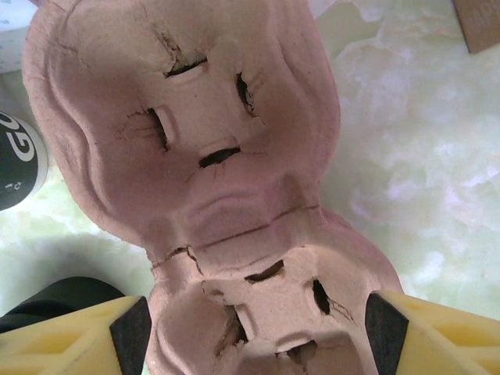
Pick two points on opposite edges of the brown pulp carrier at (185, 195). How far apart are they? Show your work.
True size ≈ 9.4 cm
Endpoints: (97, 224), (335, 146)
Apparent size = √((335 - 97)² + (224 - 146)²) = 250 px
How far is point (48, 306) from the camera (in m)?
0.179
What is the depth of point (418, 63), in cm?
18.5
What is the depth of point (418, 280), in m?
0.204
